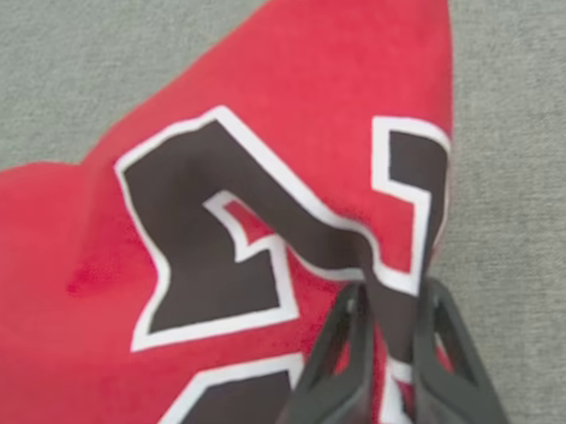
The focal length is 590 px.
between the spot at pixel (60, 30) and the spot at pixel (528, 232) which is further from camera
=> The spot at pixel (60, 30)
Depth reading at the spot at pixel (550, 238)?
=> Around 155mm
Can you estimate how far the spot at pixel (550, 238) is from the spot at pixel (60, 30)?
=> Around 227mm
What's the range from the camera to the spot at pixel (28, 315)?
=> Around 159mm
